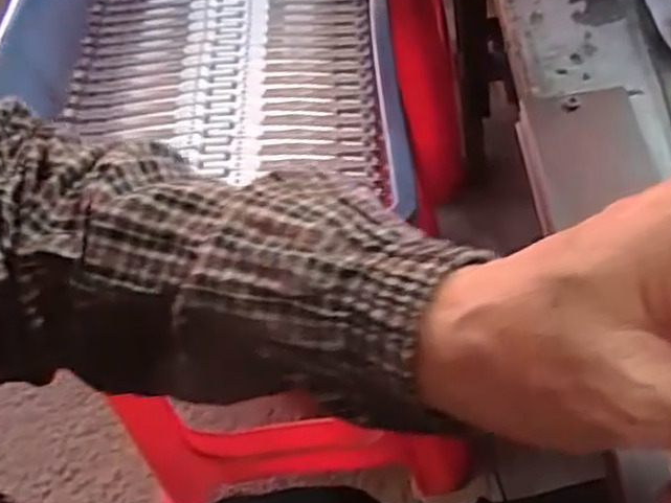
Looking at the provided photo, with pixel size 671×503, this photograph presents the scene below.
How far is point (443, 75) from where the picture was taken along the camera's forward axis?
1.01 metres

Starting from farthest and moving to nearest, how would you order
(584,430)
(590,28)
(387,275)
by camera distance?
(590,28)
(387,275)
(584,430)

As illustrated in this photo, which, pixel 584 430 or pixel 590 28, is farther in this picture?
pixel 590 28

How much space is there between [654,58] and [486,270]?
0.726 feet

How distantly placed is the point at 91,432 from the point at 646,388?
0.97m

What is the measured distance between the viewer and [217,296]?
0.709 feet

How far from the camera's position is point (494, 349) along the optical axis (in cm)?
16.9

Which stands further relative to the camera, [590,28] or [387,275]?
[590,28]

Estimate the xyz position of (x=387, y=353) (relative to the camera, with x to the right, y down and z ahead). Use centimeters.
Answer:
(1.4, 2.6, 18.8)

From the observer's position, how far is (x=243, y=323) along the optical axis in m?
0.22

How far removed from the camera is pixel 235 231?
0.735 ft

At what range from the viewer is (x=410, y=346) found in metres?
0.18

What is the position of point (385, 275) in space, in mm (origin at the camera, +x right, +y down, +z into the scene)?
(14, 6, 195)

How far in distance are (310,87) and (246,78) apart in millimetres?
54

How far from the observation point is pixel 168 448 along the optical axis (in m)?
0.79

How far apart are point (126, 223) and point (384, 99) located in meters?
0.38

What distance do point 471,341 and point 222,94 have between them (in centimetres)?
48.0

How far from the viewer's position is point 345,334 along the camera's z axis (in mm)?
197

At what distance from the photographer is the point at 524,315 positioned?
0.546 ft

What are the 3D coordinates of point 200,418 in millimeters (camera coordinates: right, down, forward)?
(-128, 166, 766)

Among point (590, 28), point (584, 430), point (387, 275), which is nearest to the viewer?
point (584, 430)
